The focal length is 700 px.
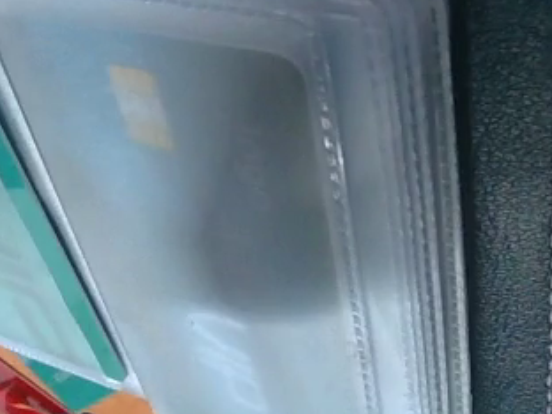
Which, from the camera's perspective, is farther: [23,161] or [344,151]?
[23,161]

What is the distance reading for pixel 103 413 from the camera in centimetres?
20.4

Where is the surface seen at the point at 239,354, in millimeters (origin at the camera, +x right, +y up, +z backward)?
(-5, -22, -105)

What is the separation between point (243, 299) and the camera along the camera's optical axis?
9.5cm

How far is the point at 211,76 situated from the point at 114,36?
14 millimetres

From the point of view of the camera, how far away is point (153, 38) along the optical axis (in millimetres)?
76

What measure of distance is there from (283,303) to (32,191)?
0.052 m

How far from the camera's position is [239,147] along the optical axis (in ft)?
0.253

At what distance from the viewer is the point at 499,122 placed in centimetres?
7.0

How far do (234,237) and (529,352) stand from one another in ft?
0.131

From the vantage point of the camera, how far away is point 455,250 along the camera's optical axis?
78 mm

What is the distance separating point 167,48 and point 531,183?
0.136ft

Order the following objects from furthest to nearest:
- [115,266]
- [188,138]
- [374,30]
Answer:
[115,266] → [188,138] → [374,30]

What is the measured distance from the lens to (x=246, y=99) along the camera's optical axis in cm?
7.2

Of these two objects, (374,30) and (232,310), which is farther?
(232,310)

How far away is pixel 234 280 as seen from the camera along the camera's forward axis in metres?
0.093

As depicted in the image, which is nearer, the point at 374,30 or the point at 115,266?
the point at 374,30

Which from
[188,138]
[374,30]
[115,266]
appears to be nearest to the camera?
[374,30]

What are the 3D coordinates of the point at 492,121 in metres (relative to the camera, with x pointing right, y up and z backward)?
(0.022, 0.009, -0.070)

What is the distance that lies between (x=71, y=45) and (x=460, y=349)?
0.061m

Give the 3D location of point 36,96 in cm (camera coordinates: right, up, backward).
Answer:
(-3.3, 1.5, -9.8)

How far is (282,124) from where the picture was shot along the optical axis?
0.071m
